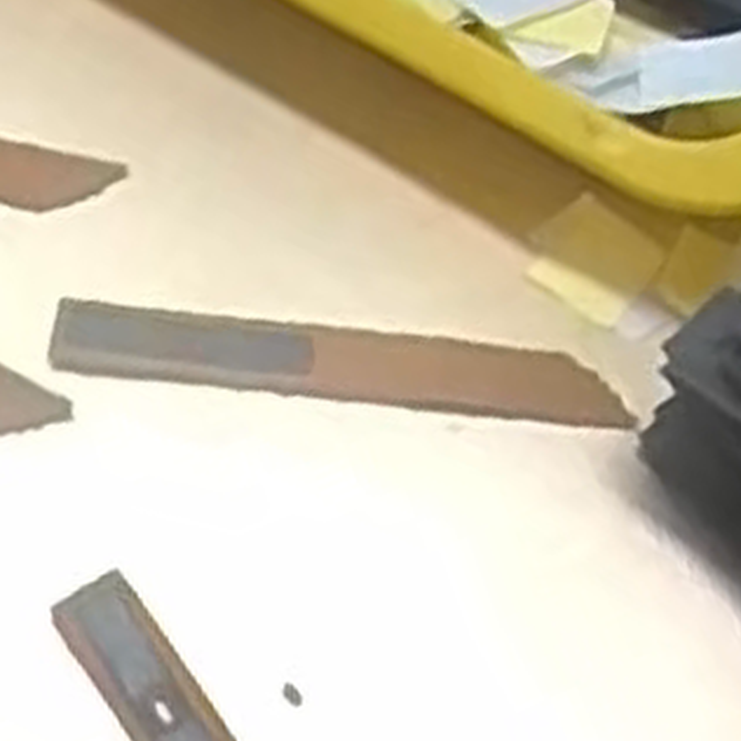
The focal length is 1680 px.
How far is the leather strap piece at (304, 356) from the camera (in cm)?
36.9
